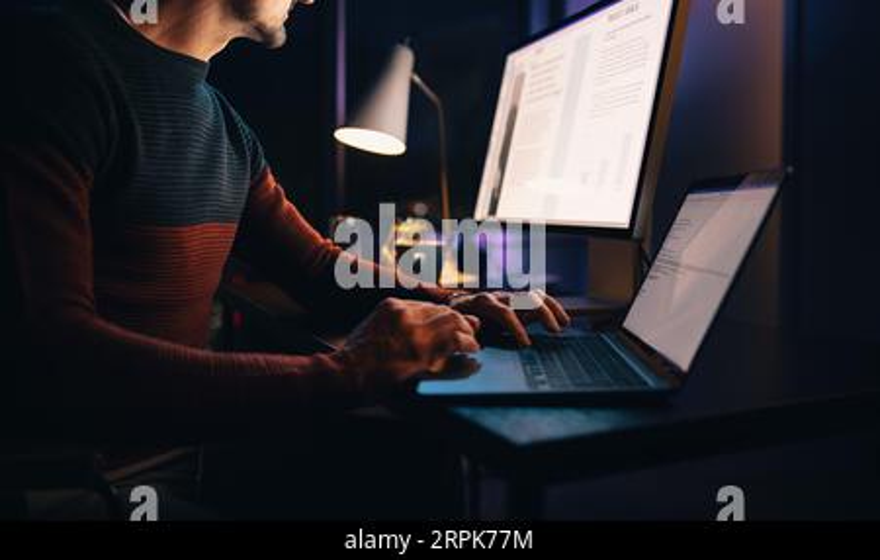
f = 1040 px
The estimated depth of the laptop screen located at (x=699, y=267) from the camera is 37.6 inches.
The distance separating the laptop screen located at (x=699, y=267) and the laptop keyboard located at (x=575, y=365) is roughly 5.8 inches.
